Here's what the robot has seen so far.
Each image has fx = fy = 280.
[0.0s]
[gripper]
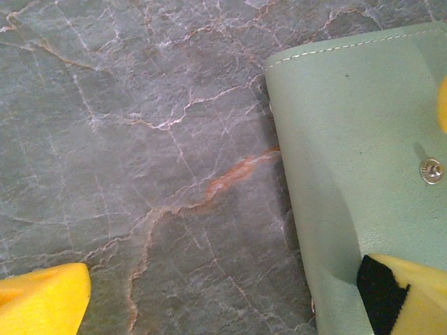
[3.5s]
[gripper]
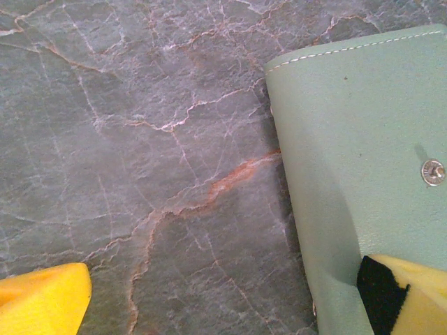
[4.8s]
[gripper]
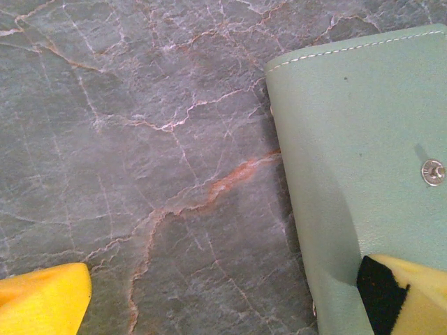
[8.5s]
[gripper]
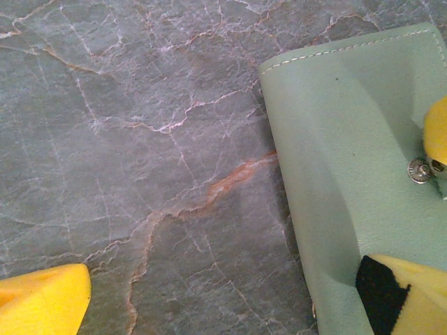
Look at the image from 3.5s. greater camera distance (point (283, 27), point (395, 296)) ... point (283, 27)
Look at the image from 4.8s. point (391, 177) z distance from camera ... 3.6 inches
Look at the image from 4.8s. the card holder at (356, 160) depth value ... 3.6 inches
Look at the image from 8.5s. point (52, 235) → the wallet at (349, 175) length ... 4.1 inches
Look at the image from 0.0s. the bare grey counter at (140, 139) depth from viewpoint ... 4.0 inches
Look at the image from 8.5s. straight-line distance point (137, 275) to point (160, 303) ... 0.5 inches
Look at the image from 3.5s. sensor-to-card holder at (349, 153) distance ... 3.6 inches
